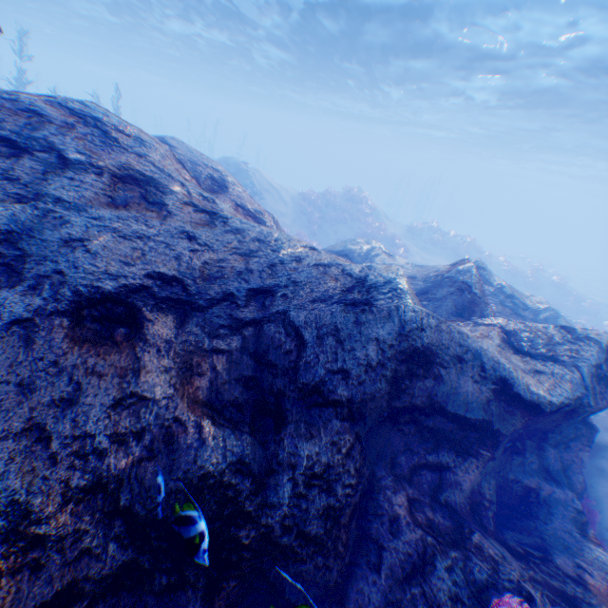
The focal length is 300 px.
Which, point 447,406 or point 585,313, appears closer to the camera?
point 447,406

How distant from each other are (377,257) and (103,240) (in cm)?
846

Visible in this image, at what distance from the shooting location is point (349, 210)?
2484 centimetres

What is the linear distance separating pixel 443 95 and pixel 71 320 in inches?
1203

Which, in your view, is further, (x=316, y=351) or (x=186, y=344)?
(x=316, y=351)

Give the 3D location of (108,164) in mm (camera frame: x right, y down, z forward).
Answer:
(-2468, -1760, 3844)

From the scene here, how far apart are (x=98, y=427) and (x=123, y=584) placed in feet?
3.99

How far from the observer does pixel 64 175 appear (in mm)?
3465

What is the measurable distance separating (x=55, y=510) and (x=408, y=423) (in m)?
3.87

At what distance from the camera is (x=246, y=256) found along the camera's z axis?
4.27 metres

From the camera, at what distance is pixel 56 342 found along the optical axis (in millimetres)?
2695

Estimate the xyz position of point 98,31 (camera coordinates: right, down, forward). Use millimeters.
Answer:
(-20033, -26510, 29609)

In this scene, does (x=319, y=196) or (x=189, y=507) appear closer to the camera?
(x=189, y=507)

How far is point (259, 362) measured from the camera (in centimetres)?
379

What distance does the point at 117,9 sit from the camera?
22.5 metres

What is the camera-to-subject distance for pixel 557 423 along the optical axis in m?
4.94

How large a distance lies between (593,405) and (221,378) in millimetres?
5612

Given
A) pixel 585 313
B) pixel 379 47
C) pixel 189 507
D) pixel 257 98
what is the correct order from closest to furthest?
pixel 189 507 < pixel 379 47 < pixel 585 313 < pixel 257 98

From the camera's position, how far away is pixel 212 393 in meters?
3.23

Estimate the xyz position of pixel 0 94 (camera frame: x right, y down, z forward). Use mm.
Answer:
(-3805, -2626, 3811)

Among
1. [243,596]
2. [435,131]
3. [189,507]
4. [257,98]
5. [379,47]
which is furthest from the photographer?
[257,98]

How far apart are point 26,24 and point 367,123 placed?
1645 inches

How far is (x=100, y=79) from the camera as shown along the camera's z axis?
222ft
